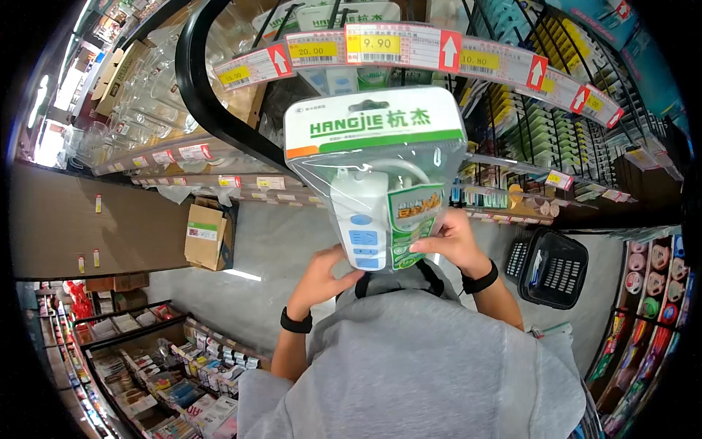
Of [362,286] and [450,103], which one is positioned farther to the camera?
[362,286]

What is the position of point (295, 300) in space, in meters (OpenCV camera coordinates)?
(-0.097, 0.136, 0.337)

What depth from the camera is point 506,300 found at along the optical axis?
0.295 m

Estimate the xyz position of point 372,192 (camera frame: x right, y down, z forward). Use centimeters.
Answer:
(1.4, -1.9, 19.2)

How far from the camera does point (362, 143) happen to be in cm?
16.2

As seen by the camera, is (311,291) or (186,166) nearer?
(311,291)

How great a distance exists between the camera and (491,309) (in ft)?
0.989

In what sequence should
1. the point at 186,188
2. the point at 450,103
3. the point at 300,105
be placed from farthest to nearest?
the point at 186,188, the point at 300,105, the point at 450,103

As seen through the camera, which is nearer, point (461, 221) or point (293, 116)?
point (293, 116)

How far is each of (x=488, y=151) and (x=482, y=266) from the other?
576mm

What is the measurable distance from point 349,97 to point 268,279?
1493 millimetres

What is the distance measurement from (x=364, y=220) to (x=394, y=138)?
0.090m

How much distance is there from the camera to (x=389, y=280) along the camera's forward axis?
1.610ft

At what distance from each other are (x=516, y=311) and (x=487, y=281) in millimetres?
112

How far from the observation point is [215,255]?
1.312 metres

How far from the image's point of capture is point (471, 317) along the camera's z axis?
24.6 centimetres

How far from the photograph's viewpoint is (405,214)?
185mm

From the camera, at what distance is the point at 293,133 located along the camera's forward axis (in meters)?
0.170

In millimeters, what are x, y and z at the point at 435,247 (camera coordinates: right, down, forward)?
(98, 39, 264)

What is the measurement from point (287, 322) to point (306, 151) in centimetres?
29.9

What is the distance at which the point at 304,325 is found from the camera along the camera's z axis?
34.7 centimetres

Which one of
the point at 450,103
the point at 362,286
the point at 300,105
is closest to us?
the point at 450,103

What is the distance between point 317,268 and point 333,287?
38 millimetres
